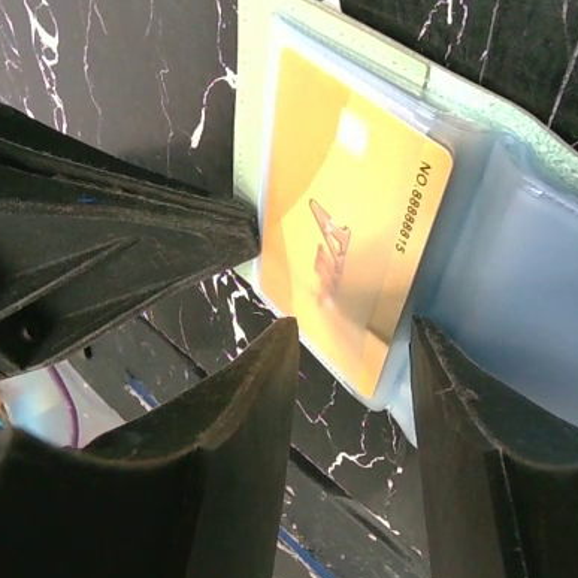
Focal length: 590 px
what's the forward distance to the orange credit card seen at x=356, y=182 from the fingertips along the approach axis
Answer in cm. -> approx. 2.1 centimeters
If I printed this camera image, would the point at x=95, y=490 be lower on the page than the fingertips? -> yes
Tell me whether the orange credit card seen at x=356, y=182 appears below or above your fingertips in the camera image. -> above
